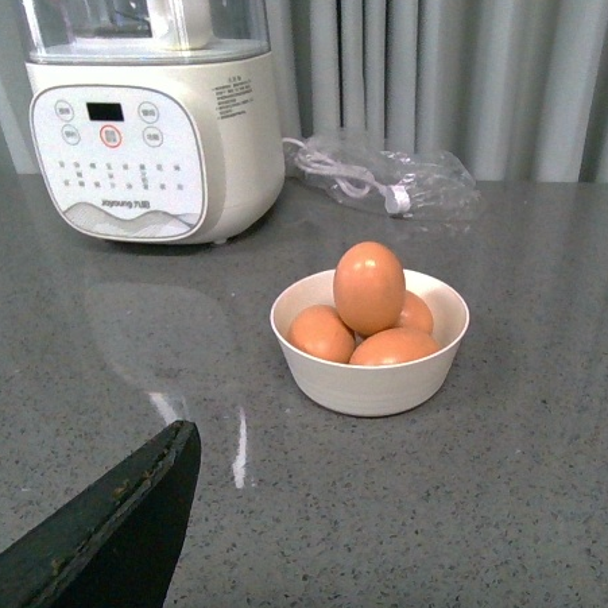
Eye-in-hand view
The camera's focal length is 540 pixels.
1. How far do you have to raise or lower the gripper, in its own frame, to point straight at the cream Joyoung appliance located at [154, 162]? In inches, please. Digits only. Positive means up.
-1.7
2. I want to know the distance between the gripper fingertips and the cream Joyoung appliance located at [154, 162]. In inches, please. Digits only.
16.7
